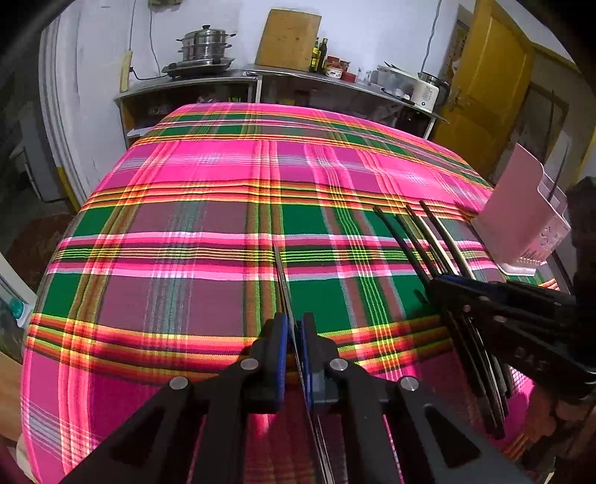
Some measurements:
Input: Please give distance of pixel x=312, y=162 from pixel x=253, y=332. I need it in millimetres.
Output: approximately 204 millimetres
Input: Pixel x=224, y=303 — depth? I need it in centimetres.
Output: approximately 12.9 centimetres
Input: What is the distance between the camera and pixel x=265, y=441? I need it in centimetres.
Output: approximately 8.6 centimetres
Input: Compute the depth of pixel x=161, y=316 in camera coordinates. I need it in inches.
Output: approximately 4.5 inches
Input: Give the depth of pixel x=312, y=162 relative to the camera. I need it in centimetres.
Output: approximately 24.9 centimetres
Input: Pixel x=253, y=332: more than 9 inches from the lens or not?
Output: no
